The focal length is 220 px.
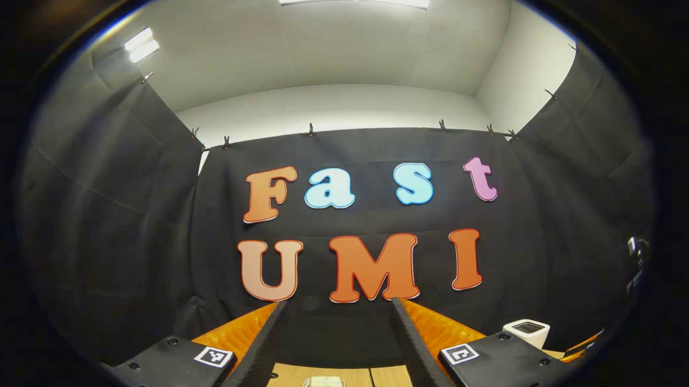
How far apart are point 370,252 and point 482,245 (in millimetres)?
497

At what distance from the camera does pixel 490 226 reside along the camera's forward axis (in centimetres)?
78.9

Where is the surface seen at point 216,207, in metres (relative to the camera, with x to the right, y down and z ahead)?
(-0.647, 0.070, 0.936)

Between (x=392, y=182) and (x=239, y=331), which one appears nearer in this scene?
(x=239, y=331)

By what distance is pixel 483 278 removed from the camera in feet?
2.213

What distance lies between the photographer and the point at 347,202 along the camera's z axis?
908 millimetres

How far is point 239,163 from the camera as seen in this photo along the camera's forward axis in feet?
3.539

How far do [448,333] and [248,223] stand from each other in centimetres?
96.6

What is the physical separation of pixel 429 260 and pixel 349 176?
54.3 centimetres

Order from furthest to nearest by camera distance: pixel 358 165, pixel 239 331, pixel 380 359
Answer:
pixel 358 165
pixel 380 359
pixel 239 331

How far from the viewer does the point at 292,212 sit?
90.8 cm

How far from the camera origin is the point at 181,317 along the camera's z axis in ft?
1.738

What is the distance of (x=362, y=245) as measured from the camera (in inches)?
31.57

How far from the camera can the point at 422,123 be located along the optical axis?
196.0cm

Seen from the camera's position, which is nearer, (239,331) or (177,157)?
(239,331)

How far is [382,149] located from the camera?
1037 mm

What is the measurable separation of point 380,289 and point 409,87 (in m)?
2.505

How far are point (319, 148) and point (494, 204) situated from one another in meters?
0.946

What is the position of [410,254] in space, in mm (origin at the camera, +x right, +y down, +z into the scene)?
(257, 264, 762)

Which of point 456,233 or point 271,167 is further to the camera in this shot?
point 271,167

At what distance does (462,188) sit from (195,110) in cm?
287.8

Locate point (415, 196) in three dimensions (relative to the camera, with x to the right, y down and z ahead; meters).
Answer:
(0.314, 0.010, 0.893)

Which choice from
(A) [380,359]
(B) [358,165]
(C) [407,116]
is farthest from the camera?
(C) [407,116]
